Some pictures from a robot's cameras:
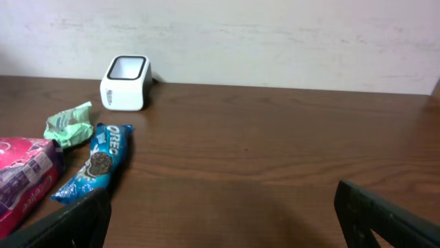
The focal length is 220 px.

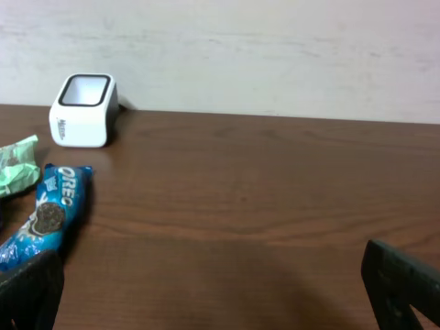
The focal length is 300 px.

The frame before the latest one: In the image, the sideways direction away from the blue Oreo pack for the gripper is right.
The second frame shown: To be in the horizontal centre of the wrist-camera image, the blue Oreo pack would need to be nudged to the right.
